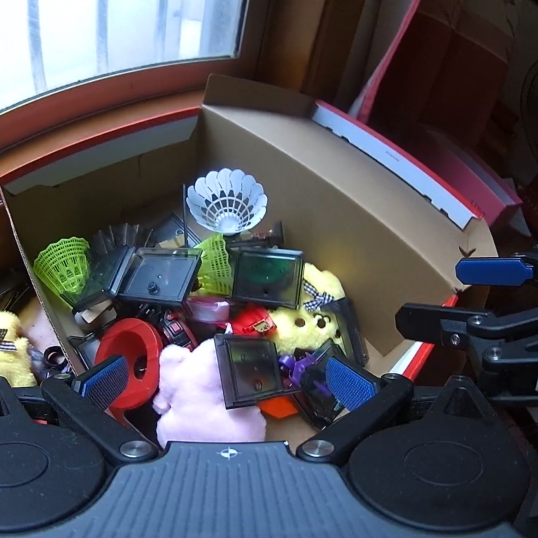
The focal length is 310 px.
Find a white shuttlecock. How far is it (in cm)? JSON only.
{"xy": [226, 205], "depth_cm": 28.2}
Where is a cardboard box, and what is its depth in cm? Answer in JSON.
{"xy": [366, 231], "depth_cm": 24.4}
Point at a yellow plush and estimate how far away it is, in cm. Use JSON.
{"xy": [304, 318], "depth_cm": 25.5}
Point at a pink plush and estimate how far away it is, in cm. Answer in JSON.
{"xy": [205, 397], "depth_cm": 18.9}
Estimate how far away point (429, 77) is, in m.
0.436
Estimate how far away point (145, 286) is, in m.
0.234
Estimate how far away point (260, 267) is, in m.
0.274
